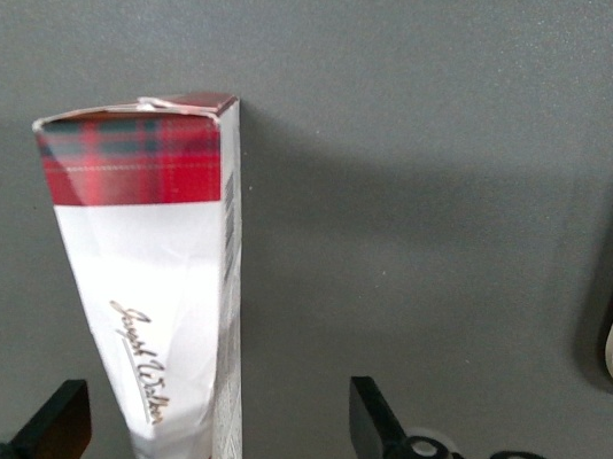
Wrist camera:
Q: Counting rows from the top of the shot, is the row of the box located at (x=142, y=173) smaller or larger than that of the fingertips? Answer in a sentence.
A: The row number is smaller for the box located at (x=142, y=173).
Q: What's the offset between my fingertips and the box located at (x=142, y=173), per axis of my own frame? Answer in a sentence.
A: I can touch the box with my fingertips by moving 0.4 in left, 3.0 in up and 2.4 in back.
